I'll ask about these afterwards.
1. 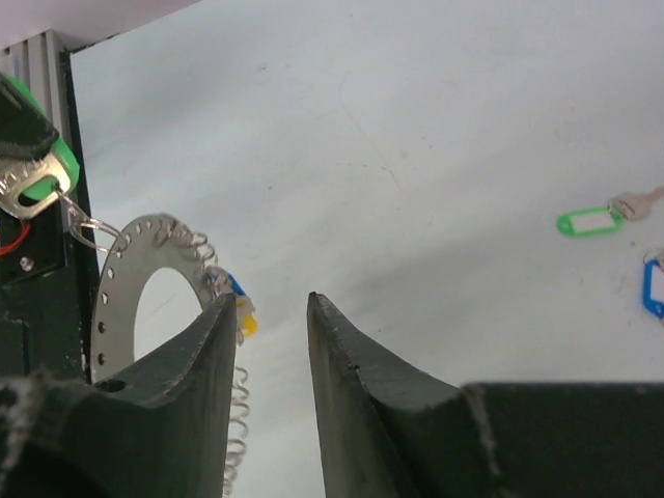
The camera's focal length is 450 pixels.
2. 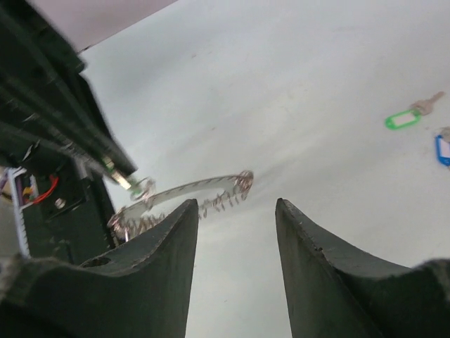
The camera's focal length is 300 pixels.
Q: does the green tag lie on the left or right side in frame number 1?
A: Right.
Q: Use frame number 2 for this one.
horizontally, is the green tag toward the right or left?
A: Right.
